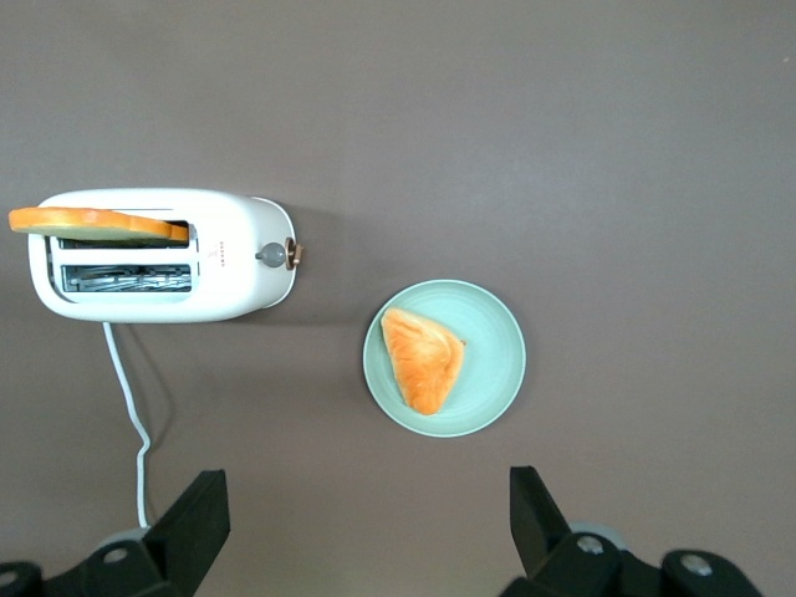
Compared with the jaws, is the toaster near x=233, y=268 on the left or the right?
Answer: left
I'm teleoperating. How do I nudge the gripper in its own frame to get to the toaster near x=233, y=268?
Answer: left: 15.0 centimeters, then up: 4.5 centimeters, then forward: 29.7 centimeters
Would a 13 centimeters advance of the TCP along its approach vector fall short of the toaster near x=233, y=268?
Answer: yes
